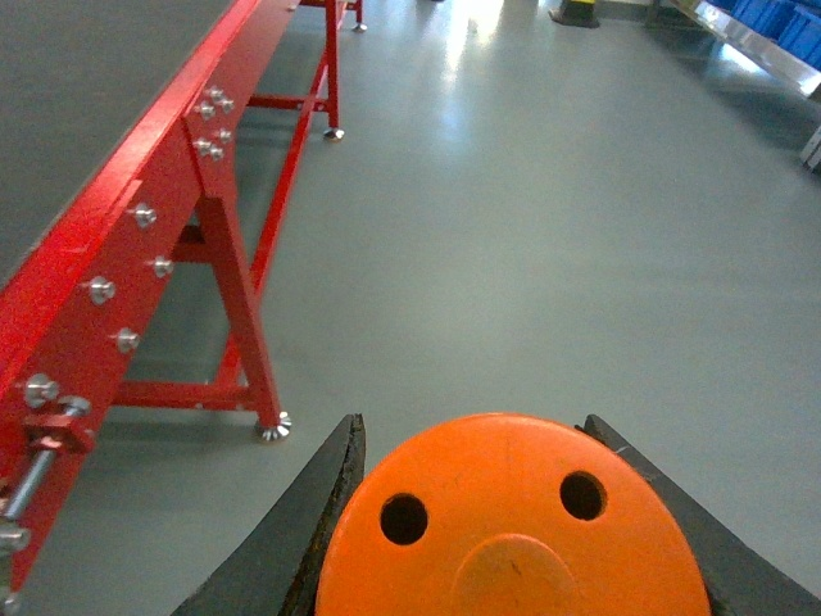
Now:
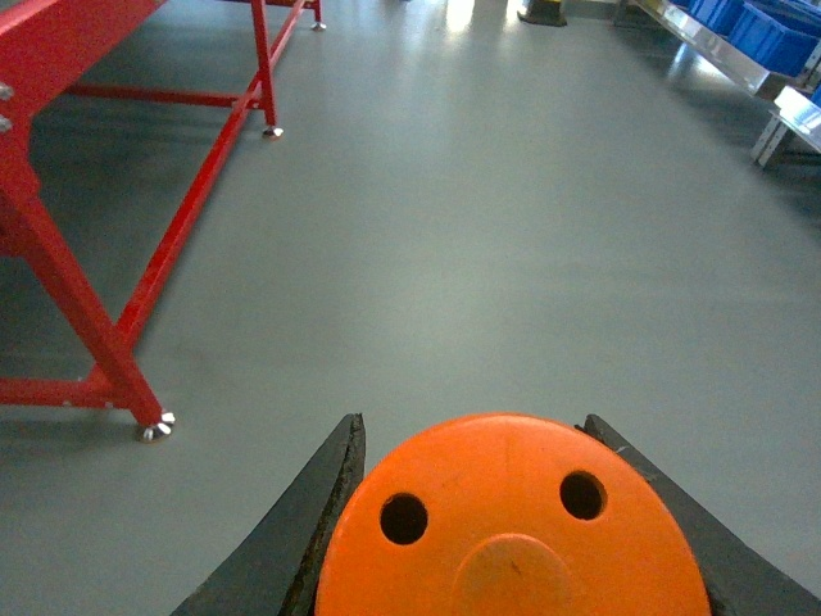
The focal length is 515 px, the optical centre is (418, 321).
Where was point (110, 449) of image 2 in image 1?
[233, 449]
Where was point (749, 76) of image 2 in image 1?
[800, 78]
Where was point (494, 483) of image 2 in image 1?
moved
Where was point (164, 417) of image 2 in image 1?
[282, 418]
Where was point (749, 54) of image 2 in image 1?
[801, 57]
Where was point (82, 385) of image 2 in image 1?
[212, 388]
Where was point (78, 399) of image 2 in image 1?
[209, 402]
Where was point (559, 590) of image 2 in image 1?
on the gripper
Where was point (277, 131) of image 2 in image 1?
[339, 133]
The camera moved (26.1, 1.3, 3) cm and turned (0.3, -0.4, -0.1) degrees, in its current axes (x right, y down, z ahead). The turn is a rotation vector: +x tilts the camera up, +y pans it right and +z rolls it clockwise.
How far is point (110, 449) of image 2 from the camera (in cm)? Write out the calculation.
Same point in image 1: (233, 449)
Lens distortion: small
Without the rotation = (233, 449) rotated by (-0.3, 0.4, 0.1) degrees = (237, 451)
Disparity in x = 237 - 110 = 127 px
Pixels from centre = 237 - 418 = -181 px
Depth = (focal length × move right - pixels from centre × move ahead) / disparity = (515 × 26.1 - (-181) × 3) / 127 = (13441.5 - (-543)) / 127 = 13984.5 / 127 = 110.1 cm
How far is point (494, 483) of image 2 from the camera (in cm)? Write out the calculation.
Same point in image 1: it moved, so can't triangulate
Estimated depth ≈ 6.6 cm
